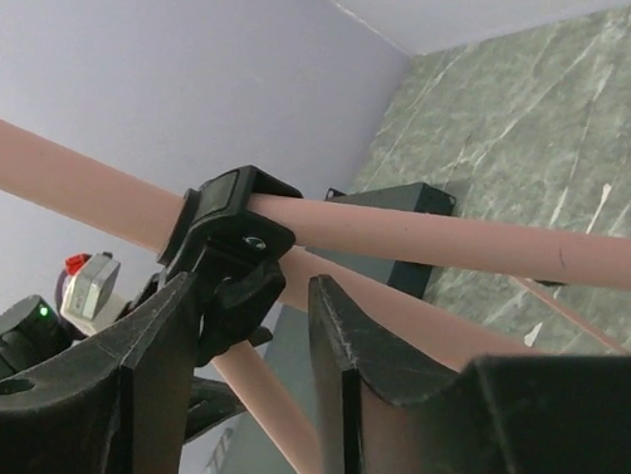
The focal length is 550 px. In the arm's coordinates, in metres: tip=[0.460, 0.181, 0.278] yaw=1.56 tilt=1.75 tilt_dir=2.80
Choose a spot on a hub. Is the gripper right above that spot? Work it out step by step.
Hub: at (230, 230)
Where the gripper would land: (255, 283)
Offset right in the image ≈ 0.008 m (as if seen from straight overhead; perspective puts the point's pixel left of the landing spot)
Offset up in the image ≈ 0.006 m
Image right, in the arm's axes = (cos(yaw), sin(yaw)) = (cos(1.56), sin(1.56)) = (0.011, 1.000)
Image up, in the arm's axes = (-sin(yaw), cos(yaw)) = (-1.000, 0.011)
Move = offset right × image right + offset up × image up = 0.008 × (0.011, 1.000) + 0.006 × (-1.000, 0.011) = (-0.006, 0.008) m
Target = tip + move = (0.460, 0.181) + (-0.006, 0.008) = (0.454, 0.189) m
Distance to move = √((-0.006)² + 0.008²) = 0.010 m
Lined up (within 0.02 m)? 0.010 < 0.02, so yes
